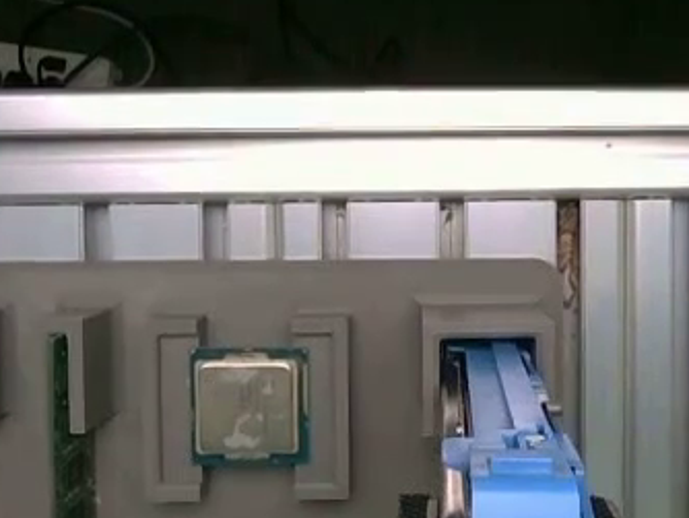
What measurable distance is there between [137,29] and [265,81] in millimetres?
182

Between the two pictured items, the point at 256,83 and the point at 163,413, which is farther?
the point at 256,83

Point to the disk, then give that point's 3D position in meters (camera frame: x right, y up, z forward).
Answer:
(506, 419), at (0.034, -0.033, 0.168)

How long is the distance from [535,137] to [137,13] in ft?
3.12

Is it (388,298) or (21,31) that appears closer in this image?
(388,298)

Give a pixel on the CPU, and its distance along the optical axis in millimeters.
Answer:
(246, 401), 264 millimeters

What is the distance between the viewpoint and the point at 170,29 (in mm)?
1108

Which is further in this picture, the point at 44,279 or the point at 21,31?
the point at 21,31

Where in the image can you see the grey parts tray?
[362, 308]

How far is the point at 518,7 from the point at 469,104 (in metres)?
0.86

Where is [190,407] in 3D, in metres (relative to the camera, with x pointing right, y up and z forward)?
(-0.047, -0.046, 0.268)

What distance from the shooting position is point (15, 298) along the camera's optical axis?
0.918 feet

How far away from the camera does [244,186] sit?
0.28 m

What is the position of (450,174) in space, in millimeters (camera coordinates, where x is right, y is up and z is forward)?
(36, 29, 272)

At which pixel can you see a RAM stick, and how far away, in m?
(64, 512), 0.264 m

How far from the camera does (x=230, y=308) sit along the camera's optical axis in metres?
0.27

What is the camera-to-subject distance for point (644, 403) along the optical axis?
0.27 meters

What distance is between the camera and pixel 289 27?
3.571 feet

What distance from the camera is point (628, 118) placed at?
0.26 metres

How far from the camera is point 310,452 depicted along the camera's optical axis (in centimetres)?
26.6

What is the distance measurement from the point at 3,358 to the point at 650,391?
213mm
